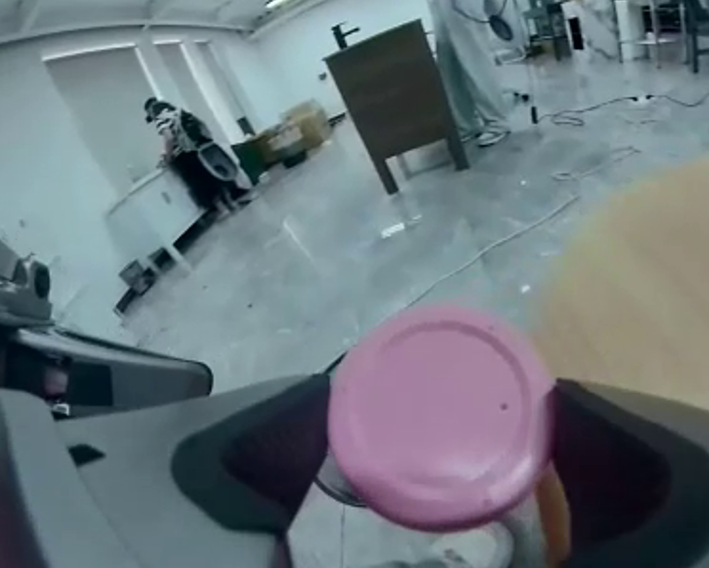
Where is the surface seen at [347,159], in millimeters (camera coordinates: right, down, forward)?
(-95, -1113, 2488)

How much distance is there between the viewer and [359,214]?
1.471 m

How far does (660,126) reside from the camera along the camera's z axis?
0.742m

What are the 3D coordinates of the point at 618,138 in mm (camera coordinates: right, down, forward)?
(1189, -661, 858)

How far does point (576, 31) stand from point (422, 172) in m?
3.090

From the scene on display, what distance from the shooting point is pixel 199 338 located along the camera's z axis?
1.362m

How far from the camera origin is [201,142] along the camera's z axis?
2.659 meters

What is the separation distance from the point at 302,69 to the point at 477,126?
5223 mm

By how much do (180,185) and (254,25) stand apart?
4443 mm

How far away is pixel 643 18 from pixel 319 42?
540.0 centimetres

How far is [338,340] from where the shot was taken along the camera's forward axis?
0.894 meters

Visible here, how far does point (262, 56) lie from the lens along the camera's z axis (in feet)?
16.204

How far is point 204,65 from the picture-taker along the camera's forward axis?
12.703 ft

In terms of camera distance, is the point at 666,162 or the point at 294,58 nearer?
the point at 666,162

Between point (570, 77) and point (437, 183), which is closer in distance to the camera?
point (437, 183)

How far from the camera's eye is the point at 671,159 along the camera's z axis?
0.604 m

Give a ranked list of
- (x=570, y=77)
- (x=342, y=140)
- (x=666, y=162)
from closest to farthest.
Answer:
(x=666, y=162) < (x=570, y=77) < (x=342, y=140)

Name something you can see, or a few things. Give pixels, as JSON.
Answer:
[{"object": "pink cap", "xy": [441, 416]}]
